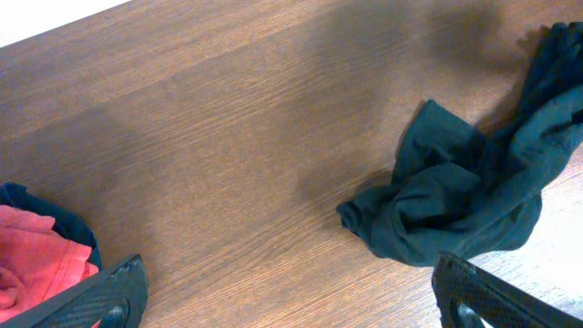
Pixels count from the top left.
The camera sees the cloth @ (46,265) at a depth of 9.6 inches.
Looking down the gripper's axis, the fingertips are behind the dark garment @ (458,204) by 8.1 inches.
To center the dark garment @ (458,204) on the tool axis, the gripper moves 7.3 inches to the right and 4.5 inches down.
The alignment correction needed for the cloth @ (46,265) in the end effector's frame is 8.1 inches to the left and 4.4 inches down.
